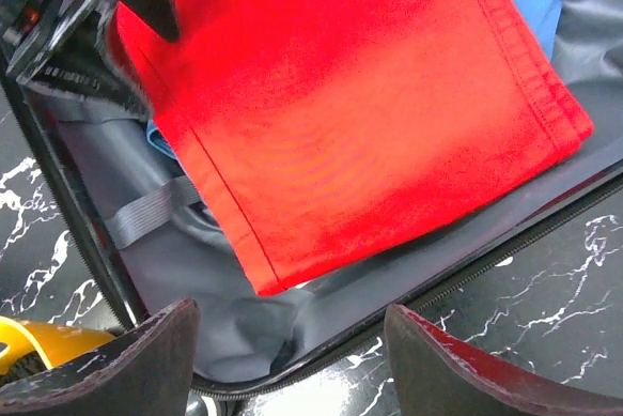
Is the gripper's aim off the red garment at (338,128) by no more than 2 cm? True or false?
False.

How far must you still advance to be level with the red garment at (338,128)?
16.3 cm in the pointing direction.

